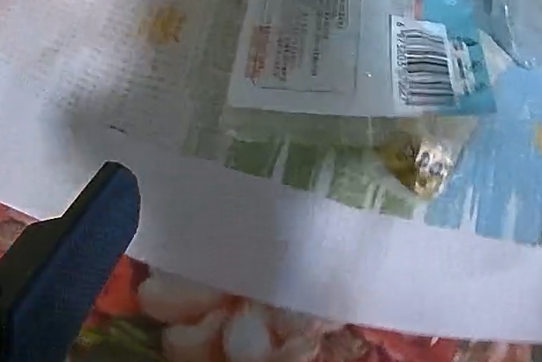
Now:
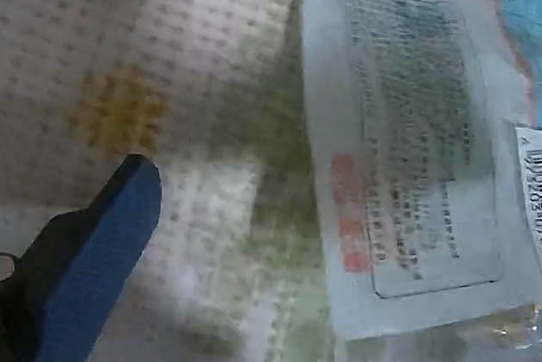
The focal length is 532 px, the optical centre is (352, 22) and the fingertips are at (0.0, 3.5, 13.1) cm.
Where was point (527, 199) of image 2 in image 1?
[394, 58]
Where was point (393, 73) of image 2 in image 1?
out of view
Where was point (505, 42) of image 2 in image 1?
out of view
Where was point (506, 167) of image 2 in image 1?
[378, 37]
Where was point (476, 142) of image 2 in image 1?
[349, 20]
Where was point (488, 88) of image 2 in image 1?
out of view
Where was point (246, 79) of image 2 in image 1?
out of view
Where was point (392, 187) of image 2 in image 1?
[279, 37]
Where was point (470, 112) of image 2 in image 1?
[351, 4]
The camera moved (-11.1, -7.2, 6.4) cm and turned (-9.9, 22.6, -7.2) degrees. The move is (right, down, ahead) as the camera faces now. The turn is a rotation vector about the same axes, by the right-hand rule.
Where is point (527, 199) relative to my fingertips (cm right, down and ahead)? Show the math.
In image 1: (394, 58)
Lens distortion: large, but it has little effect on this depth
With the camera's turn undone = (394, 58) rotated by (9.9, -22.6, 7.2) degrees = (179, -44)
Shift in x = 179 - 527 = -348 px
Pixels from centre = 179 - 352 = -173 px
Depth = (focal length * move right - pixels from centre * move ahead) / shift = (532 * (-11.1) - (-173) * 6.4) / (-348) = (-5905.2 - (-1107.2)) / (-348) = -4798 / (-348) = 13.8 cm
Right of the camera: about 4.9 cm
Down from the camera: about 5.0 cm
From the fingertips = (right, down, depth) - fingertips = (4.9, 5.0, 13.8) - (0.0, 3.5, 13.1) = (4.9, 1.5, 0.7) cm
Would closing now pinch that exact spot? maybe
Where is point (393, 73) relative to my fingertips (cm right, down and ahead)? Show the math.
In image 1: out of view, so can't triangulate
Depth: about 13.0 cm
Right of the camera = (x - centre x) * depth / focal length = (393 - 352) * 13.0 / 532 = 1.0 cm
Down from the camera = (y - centre y) * depth / focal length = (73 - 22) * 13.0 / 532 = 1.2 cm
From the fingertips = (right, down, depth) - fingertips = (1.0, 1.2, 13.0) - (0.0, 3.5, 13.1) = (1.0, -2.3, -0.1) cm
Would closing now pinch that exact spot? no
